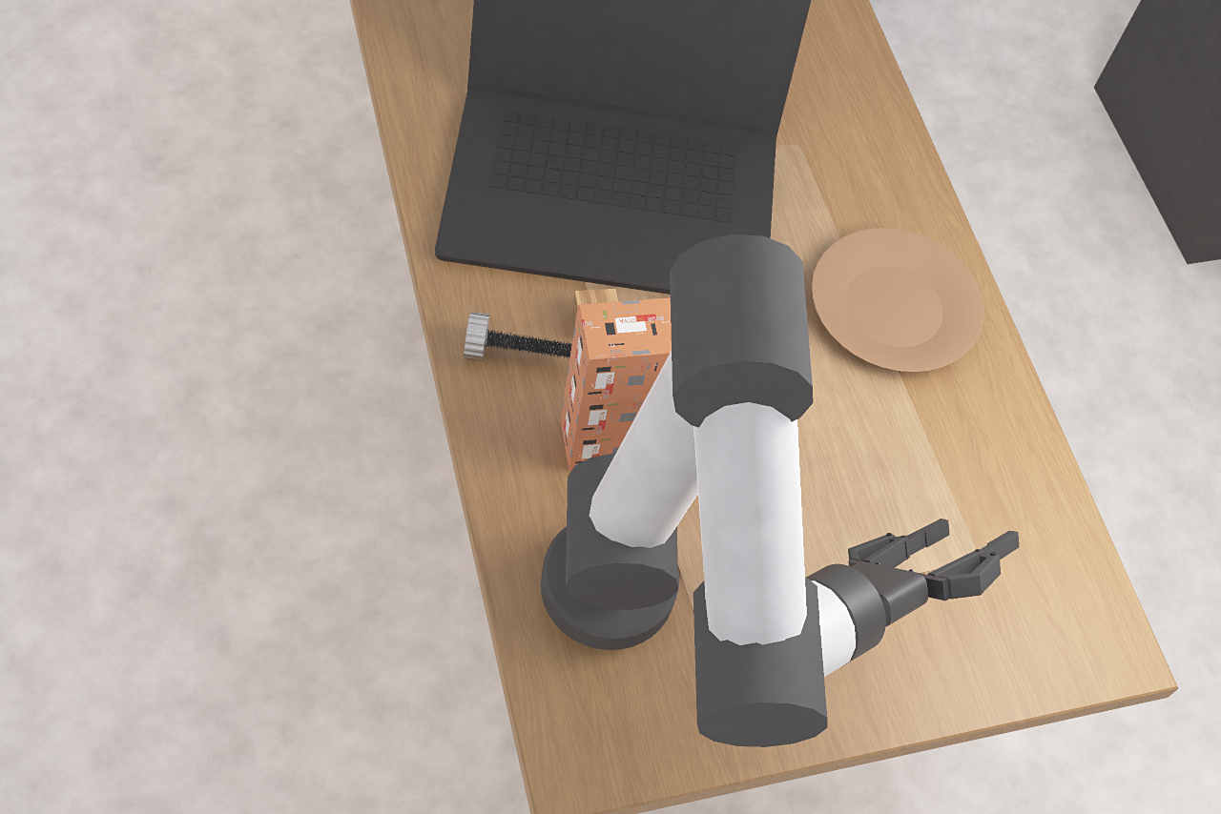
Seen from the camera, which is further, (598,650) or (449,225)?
(449,225)

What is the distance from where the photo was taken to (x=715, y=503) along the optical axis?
1088 mm

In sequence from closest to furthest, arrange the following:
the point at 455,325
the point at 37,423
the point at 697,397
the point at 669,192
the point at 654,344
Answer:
the point at 697,397 < the point at 654,344 < the point at 455,325 < the point at 669,192 < the point at 37,423

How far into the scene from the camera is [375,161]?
245.8 centimetres

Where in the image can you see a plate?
[898,299]

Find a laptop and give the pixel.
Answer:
(616,133)

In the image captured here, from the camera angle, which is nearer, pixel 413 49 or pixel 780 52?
pixel 780 52

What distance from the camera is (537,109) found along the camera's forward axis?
1721mm

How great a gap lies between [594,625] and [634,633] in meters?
0.037

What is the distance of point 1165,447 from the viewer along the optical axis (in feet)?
7.667

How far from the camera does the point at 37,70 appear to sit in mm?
2480

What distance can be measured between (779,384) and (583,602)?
1.266ft

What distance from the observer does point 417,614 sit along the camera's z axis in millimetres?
2065

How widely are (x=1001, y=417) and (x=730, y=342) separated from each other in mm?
659

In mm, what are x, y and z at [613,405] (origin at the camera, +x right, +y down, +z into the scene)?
(3, -1, 1403)

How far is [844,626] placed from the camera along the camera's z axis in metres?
1.166

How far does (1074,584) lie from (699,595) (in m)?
0.510

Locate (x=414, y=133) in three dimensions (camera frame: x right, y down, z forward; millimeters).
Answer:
(-217, -303, 1700)

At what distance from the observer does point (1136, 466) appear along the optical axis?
2313 millimetres
